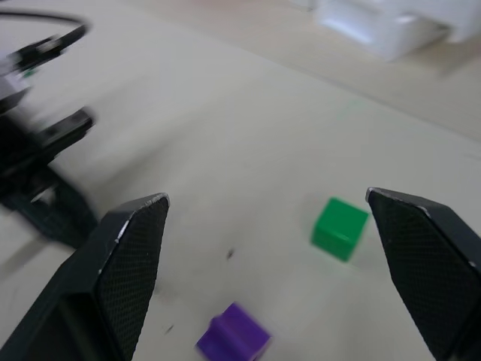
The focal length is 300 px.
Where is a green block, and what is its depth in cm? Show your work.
Pixel: (340, 227)
Endpoints: (326, 251), (351, 205)
Size in the image = √((351 − 326)² + (251 − 205)²) = 52 px
Actual size ≈ 3.6 cm
Distance = focal length × actual size / size in the image = 300 × 3.6 / 52 = 20.8 cm
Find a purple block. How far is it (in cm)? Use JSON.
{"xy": [232, 334], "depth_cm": 16.1}
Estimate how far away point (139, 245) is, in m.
0.07
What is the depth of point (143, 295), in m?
0.08
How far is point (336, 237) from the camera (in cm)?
18.9
